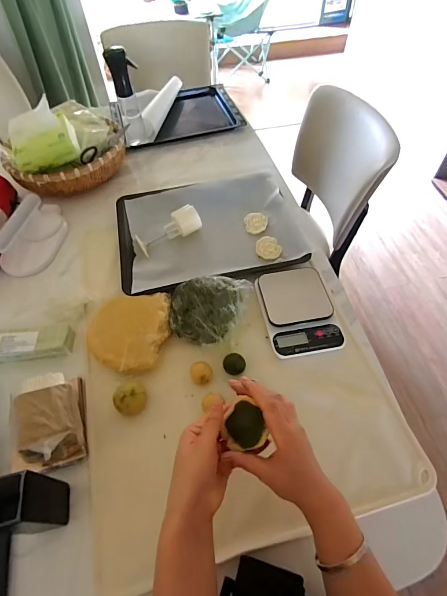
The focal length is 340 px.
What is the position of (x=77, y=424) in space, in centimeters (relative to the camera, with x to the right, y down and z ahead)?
(-21.1, 18.3, 48.9)

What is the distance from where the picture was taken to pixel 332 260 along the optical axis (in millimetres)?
1131

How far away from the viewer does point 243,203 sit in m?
0.822

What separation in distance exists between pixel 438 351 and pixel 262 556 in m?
1.269

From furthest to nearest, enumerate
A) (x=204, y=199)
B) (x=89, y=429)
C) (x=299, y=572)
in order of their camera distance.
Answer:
(x=204, y=199), (x=89, y=429), (x=299, y=572)

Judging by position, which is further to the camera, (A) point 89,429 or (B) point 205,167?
(B) point 205,167

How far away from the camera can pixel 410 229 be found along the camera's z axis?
5.785 feet

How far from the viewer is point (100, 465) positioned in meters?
0.512

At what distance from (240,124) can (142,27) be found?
79.6 centimetres

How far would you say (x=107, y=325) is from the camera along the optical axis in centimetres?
61.8

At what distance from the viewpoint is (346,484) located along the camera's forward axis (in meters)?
0.500

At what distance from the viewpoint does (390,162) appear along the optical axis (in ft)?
2.608

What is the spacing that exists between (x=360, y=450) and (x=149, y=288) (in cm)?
46.2

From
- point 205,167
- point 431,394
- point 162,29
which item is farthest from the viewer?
point 162,29

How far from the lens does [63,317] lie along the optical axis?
65.0 cm

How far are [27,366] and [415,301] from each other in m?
1.517

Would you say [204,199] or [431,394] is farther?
[431,394]

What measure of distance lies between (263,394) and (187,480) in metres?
0.122

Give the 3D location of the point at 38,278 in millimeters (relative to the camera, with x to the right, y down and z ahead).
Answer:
(-406, -43, 741)

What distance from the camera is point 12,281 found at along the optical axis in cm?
73.9

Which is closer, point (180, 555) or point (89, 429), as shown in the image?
point (180, 555)

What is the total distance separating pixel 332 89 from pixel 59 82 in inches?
50.95

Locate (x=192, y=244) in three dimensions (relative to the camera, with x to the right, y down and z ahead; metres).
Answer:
(-0.071, -0.121, 0.768)
